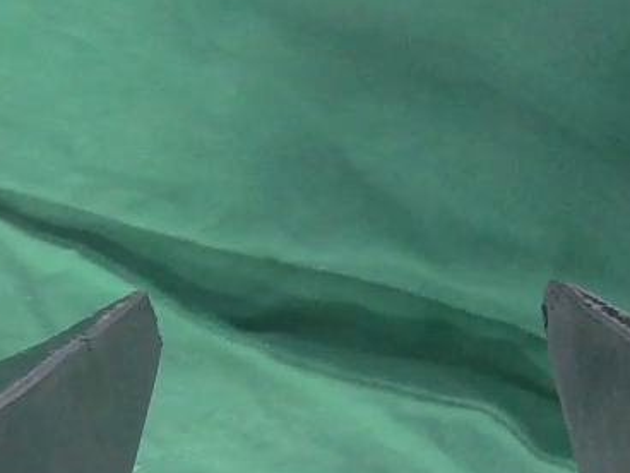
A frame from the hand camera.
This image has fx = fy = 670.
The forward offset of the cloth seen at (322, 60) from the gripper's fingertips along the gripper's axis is 8.3 centimeters.
